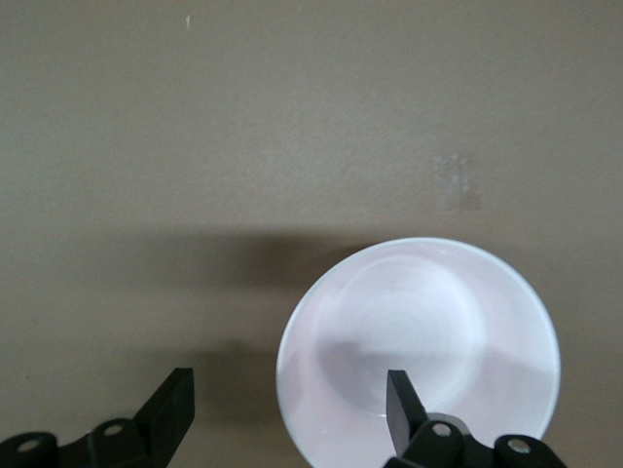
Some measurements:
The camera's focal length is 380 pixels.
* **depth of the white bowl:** 8 inches
